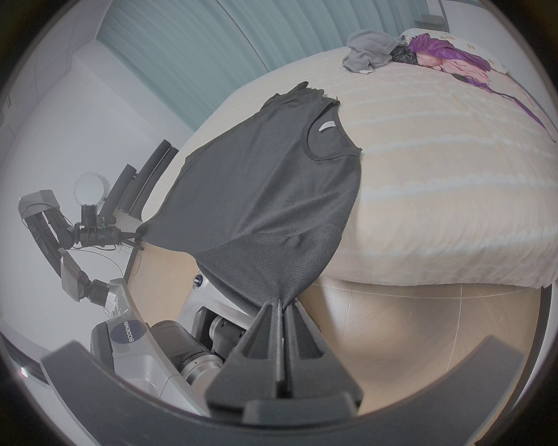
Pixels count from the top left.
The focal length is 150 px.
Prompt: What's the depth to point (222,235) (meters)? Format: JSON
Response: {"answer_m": 0.225}

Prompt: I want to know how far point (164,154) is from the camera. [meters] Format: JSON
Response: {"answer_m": 1.764}

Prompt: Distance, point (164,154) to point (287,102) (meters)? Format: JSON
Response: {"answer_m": 2.320}

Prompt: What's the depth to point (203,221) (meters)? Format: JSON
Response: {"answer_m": 0.274}

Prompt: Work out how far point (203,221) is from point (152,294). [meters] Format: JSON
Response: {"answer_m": 1.448}

